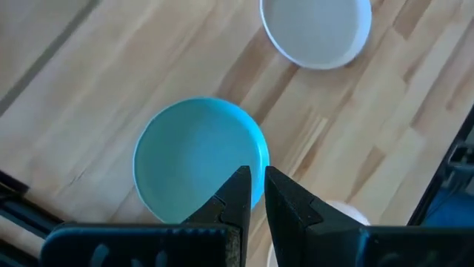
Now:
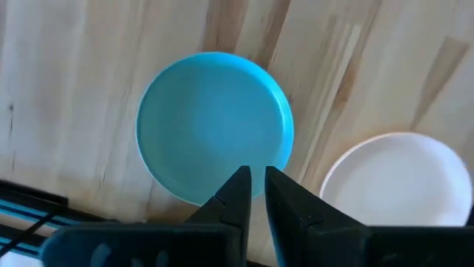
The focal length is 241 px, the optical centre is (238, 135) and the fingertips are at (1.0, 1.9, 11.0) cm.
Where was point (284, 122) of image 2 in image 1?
[260, 170]
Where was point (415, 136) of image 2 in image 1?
[349, 207]
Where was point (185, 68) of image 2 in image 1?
[198, 105]
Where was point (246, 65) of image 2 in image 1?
[245, 118]
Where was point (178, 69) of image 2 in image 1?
[193, 104]
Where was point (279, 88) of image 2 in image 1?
[265, 142]
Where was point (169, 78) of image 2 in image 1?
[182, 108]
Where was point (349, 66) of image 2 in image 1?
[313, 145]
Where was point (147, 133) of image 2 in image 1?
[145, 146]
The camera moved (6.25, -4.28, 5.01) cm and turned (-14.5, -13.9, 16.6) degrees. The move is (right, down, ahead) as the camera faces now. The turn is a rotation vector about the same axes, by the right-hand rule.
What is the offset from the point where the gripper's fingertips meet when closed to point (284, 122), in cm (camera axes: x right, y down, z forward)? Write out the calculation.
In image 1: (260, 170)
Lens distortion: small
With the camera's turn undone = (260, 170) rotated by (14.5, 13.9, -16.6) degrees = (322, 92)
Shift in x = 322 - 284 = 38 px
Pixels from centre = 322 - 238 = 84 px
Depth = (focal length * move right - pixels from centre * move ahead) / shift = (241 * 6.25 - 84 * 5.01) / 38 = (1506.25 - 420.84) / 38 = 1085.41 / 38 = 28.6 cm
Right of the camera = (x - centre x) * depth / focal length = (284 - 238) * 28.6 / 241 = 5.5 cm
Down from the camera = (y - centre y) * depth / focal length = (122 - 135) * 28.6 / 241 = -1.5 cm
Offset = (right, down, depth) - fingertips = (5.5, -1.5, 28.6) - (1.0, 1.9, 11.0) = (4.5, -3.4, 17.6) cm
Between the fingers? no
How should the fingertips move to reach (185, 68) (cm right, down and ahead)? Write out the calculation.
In image 1: (198, 105)
Lens distortion: small
With the camera's turn undone = (198, 105) rotated by (14.5, 13.9, -16.6) degrees = (239, 46)
Shift in x = 239 - 185 = 54 px
Pixels from centre = 239 - 238 = 1 px
Depth = (focal length * move right - pixels from centre * move ahead) / shift = (241 * 6.25 - 1 * 5.01) / 54 = (1506.25 - 5.01) / 54 = 1501.24 / 54 = 27.8 cm
Right of the camera = (x - centre x) * depth / focal length = (185 - 238) * 27.8 / 241 = -6.1 cm
Down from the camera = (y - centre y) * depth / focal length = (68 - 135) * 27.8 / 241 = -7.7 cm
Offset = (right, down, depth) - fingertips = (-6.1, -7.7, 27.8) - (1.0, 1.9, 11.0) = (-7.1, -9.6, 16.8) cm
Between the fingers? no
